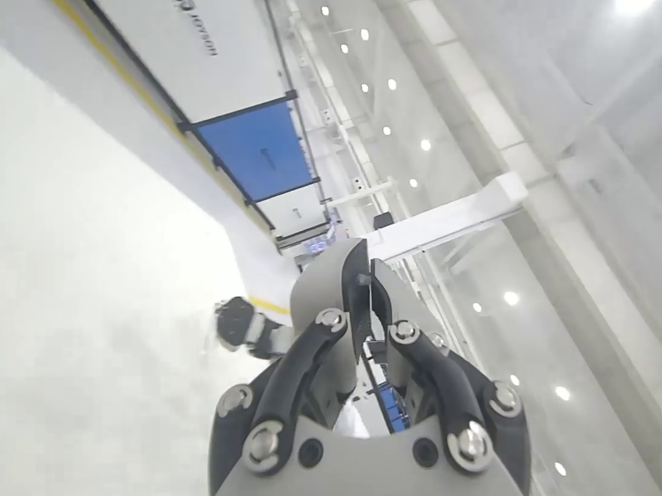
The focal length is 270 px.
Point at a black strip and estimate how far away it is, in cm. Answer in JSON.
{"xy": [291, 94], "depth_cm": 189.2}
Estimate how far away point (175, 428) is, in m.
0.327
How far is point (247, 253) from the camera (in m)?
2.242
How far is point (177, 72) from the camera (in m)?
1.520
